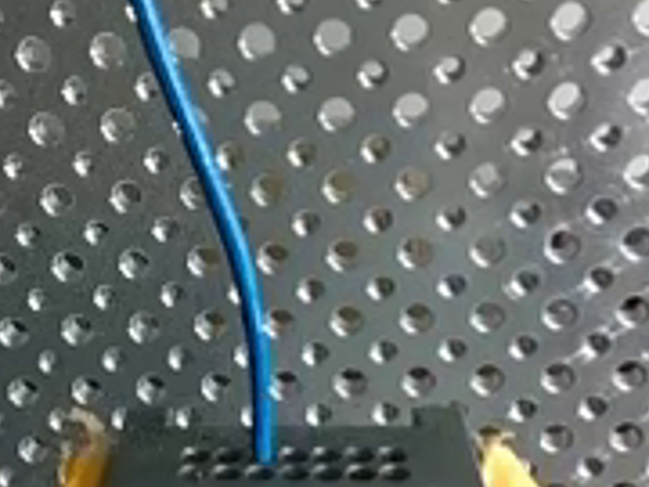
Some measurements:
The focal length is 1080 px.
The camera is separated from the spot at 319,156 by 29.9 cm.
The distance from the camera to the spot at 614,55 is 29.2 cm.
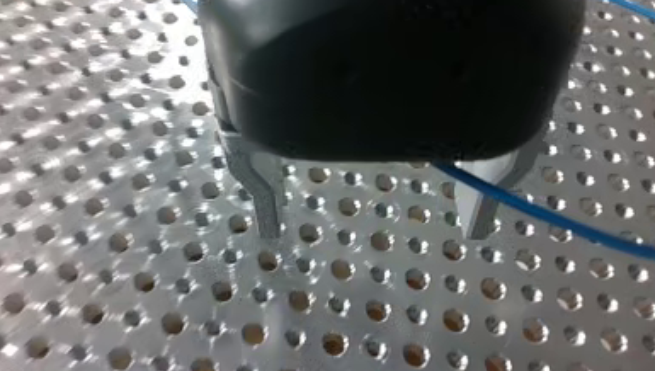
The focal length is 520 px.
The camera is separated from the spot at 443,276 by 19.5 cm.
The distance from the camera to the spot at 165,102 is 23.7 cm.
